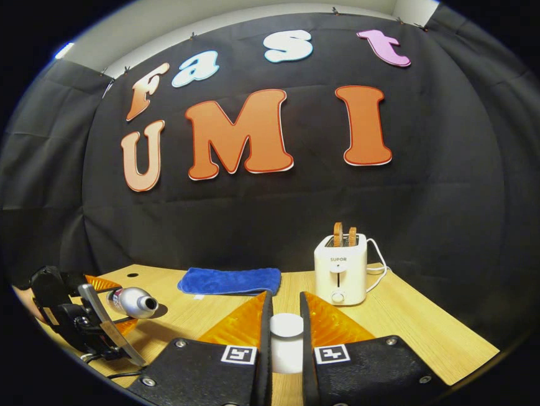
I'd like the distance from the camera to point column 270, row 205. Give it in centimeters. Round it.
62

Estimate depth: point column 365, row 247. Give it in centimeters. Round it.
40

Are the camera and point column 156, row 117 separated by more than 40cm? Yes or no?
Yes.

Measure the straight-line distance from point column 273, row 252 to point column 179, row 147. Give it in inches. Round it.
21

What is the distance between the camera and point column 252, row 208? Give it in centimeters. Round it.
63

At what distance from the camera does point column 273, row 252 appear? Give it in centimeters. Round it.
65

